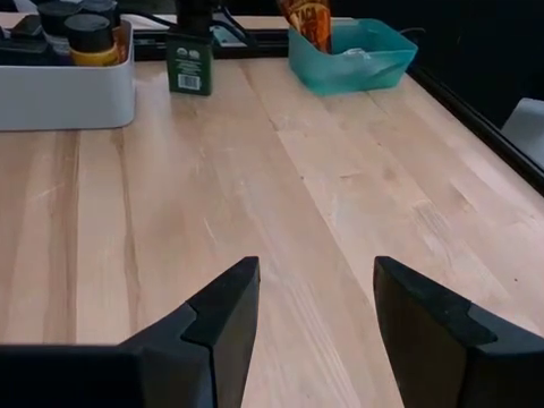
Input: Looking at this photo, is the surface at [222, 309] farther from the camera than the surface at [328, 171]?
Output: no
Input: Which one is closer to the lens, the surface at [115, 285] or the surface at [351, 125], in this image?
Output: surface at [115, 285]
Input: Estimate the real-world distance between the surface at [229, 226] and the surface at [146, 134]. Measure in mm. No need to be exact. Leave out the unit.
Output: 176
